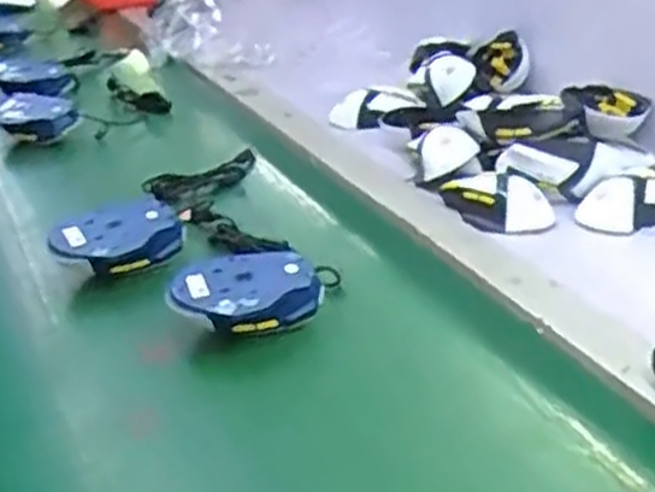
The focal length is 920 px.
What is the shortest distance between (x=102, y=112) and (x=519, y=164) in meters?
0.65

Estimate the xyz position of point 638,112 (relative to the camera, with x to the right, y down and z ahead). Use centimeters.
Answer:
(32.2, -13.8, 94.2)

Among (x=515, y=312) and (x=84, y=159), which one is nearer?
(x=515, y=312)

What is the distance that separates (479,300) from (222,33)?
88.5 cm

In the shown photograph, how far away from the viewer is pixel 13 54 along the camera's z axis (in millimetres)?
1695

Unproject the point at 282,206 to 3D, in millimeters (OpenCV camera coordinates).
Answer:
(-48, -42, 995)

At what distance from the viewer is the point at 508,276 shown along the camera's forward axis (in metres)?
0.78

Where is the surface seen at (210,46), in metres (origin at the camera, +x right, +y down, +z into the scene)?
(-0.183, -0.312, 1.454)

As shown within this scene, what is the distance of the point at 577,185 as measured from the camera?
89.1 cm

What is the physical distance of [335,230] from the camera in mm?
961

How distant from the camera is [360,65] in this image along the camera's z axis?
5.294 ft

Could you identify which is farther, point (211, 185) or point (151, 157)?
point (151, 157)

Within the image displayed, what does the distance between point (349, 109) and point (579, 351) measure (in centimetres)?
59.1

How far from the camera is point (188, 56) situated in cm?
143.5

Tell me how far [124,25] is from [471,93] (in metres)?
0.74

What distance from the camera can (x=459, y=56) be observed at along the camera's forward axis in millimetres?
1170

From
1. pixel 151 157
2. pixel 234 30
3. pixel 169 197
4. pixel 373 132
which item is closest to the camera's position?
pixel 169 197

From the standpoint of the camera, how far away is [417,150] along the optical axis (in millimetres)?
994

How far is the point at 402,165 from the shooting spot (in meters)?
1.07

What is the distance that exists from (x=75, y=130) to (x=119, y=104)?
8.3cm

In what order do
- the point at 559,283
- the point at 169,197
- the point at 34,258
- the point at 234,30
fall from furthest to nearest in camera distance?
the point at 234,30
the point at 169,197
the point at 34,258
the point at 559,283

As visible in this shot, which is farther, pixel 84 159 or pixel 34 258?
pixel 84 159

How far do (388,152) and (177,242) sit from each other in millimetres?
331
